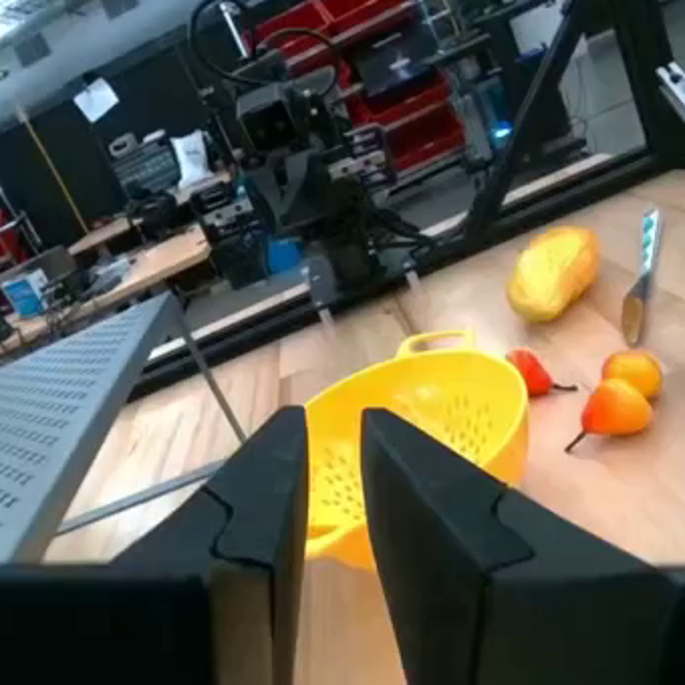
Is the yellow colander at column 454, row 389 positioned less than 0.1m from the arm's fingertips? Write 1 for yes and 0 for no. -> 0
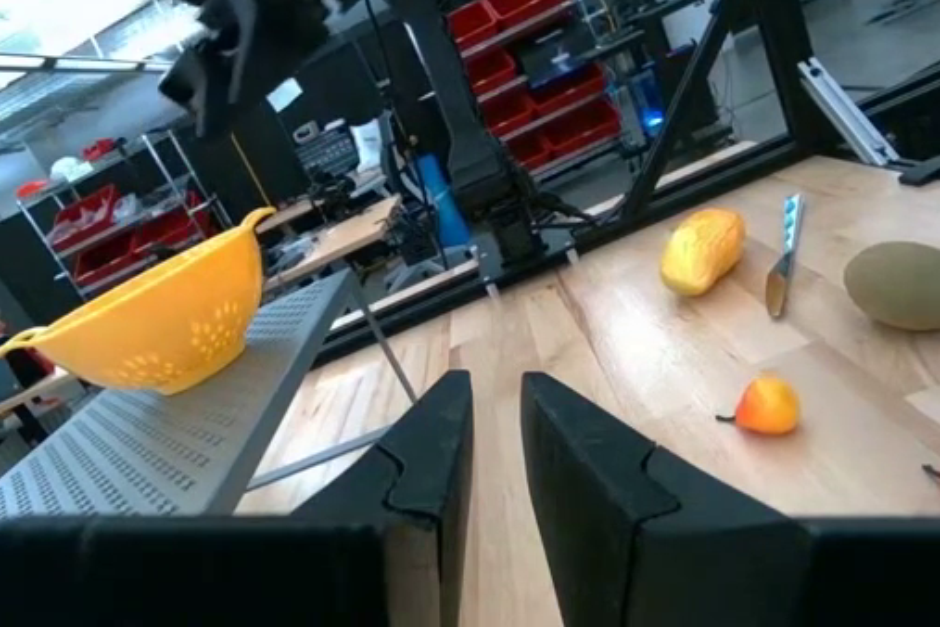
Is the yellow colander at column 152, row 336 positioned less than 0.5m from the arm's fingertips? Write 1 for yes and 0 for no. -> 1
